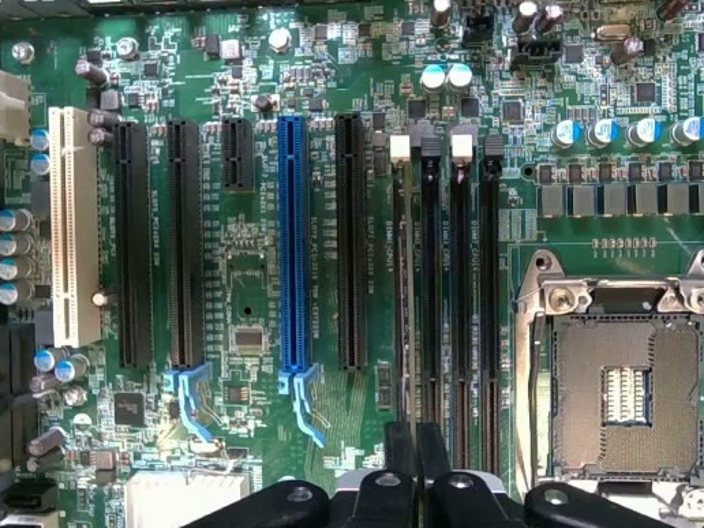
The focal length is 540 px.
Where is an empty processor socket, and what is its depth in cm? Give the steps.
Location: (624, 381)
Edge pixels: (624, 477), (627, 316)
Apparent span = sqrt((627 - 624)^2 + (477 - 316)^2) = 161 px
Real span: about 5.7 cm
Depth = focal length * real span / apparent span = 540 * 5.7 / 161 = 19.1 cm
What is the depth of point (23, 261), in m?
0.20
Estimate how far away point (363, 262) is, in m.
0.19
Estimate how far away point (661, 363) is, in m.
0.19
